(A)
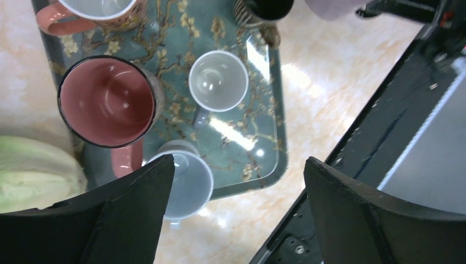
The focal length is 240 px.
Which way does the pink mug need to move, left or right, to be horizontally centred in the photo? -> Right
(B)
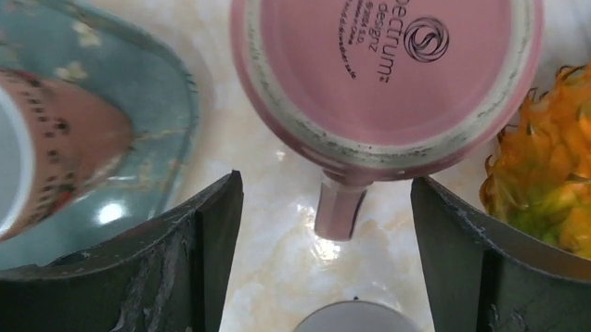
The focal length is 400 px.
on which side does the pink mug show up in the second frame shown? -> Right
